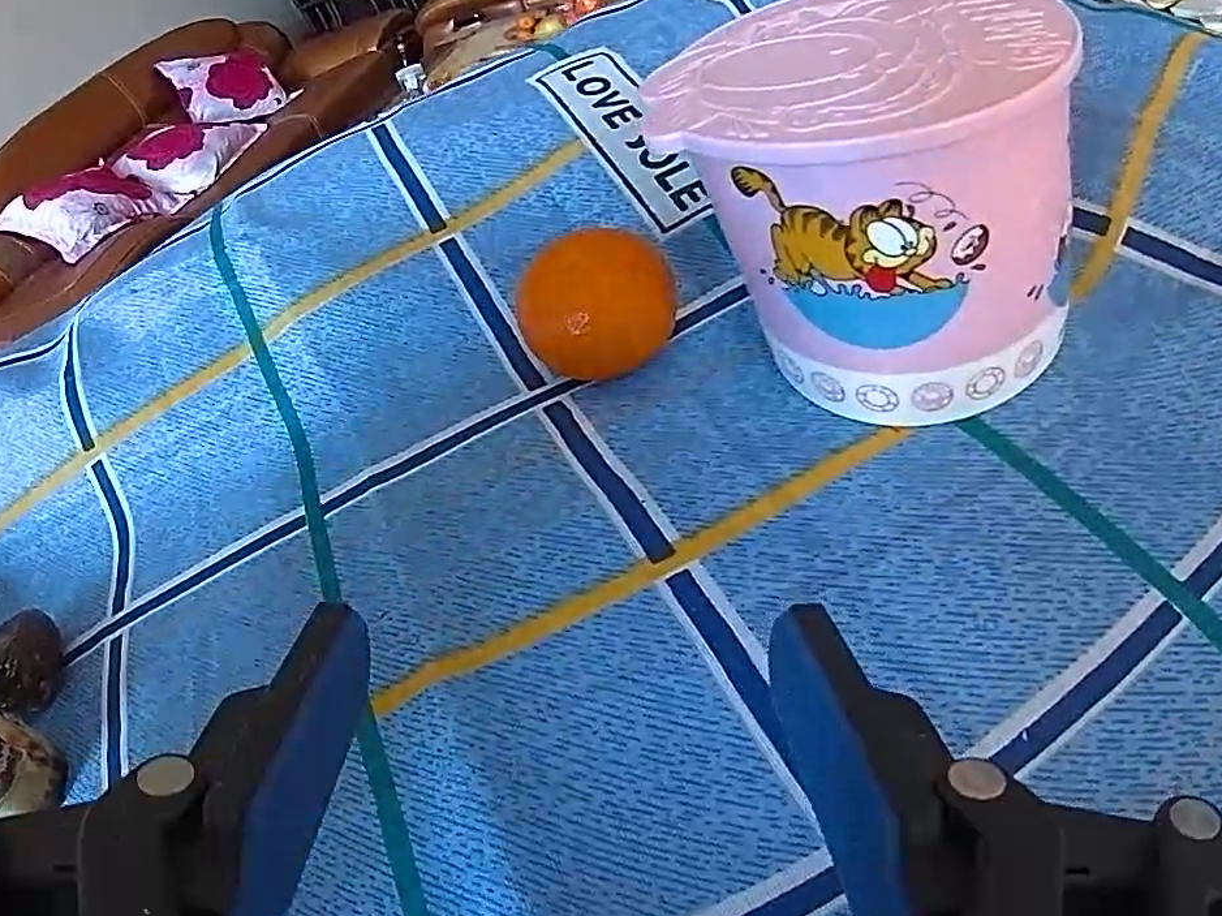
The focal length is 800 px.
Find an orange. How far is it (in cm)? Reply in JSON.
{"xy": [596, 304], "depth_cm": 21.9}
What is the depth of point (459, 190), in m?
0.280
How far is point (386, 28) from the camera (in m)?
2.955
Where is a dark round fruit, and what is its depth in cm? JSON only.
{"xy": [18, 659], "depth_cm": 19.7}
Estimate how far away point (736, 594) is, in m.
0.163
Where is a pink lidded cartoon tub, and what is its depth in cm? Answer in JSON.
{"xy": [895, 190], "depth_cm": 13.6}
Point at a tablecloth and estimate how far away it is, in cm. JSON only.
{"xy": [577, 749], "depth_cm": 14.7}
